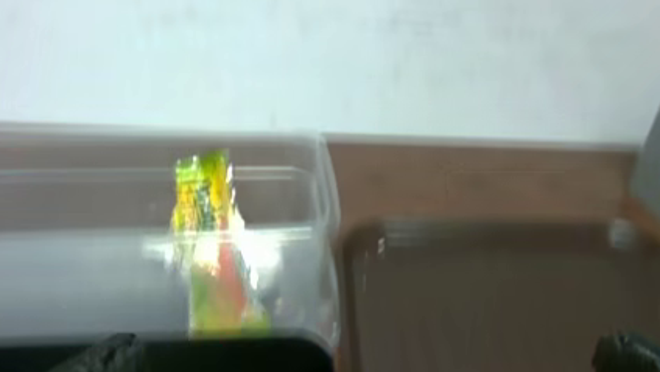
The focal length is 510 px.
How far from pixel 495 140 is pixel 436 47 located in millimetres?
150

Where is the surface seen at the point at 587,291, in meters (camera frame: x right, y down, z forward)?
(0.211, 0.087, 0.397)

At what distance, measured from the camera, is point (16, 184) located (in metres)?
0.394

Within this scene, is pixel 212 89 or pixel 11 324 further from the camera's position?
pixel 212 89

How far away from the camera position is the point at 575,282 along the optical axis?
40.6 cm

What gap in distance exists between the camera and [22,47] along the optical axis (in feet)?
1.891

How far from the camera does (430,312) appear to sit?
1.231ft

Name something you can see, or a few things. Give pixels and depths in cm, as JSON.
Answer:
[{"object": "wrapper", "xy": [218, 257], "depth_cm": 34.9}, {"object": "tub", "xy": [25, 257], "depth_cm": 41.3}]

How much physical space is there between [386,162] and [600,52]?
11.44 inches

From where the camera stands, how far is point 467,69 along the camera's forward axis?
0.589m

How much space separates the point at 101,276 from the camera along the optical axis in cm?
39.4

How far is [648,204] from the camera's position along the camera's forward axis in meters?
0.514

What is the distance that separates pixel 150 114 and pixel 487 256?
16.65 inches

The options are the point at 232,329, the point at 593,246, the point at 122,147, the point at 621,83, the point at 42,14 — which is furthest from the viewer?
the point at 621,83

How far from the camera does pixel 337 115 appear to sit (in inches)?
24.37

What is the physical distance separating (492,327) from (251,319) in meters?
0.173

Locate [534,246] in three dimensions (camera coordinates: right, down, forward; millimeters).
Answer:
(186, 55, 446)

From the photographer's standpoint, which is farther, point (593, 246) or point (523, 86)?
point (523, 86)
